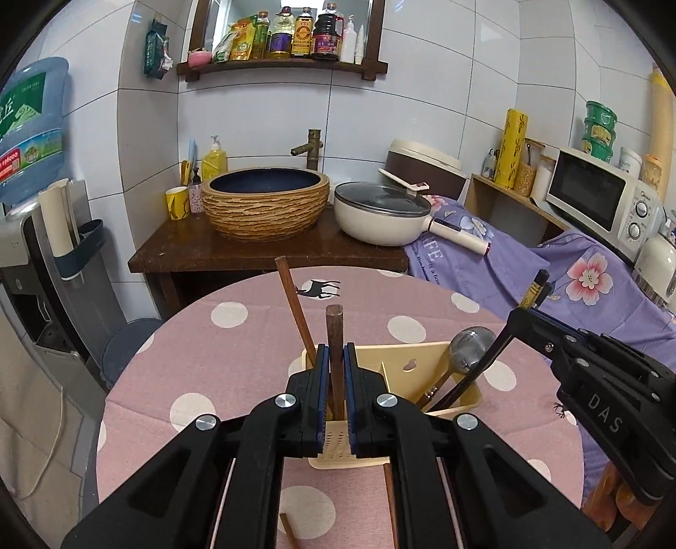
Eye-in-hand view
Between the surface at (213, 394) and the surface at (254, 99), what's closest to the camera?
surface at (213, 394)
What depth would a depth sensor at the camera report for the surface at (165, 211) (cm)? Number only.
76.5
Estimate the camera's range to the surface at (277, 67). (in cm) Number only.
68.1
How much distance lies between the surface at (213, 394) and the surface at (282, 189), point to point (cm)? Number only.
72.0
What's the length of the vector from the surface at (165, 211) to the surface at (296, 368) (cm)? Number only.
79.0
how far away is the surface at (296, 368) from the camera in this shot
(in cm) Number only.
36.8
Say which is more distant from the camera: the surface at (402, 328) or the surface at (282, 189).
surface at (282, 189)
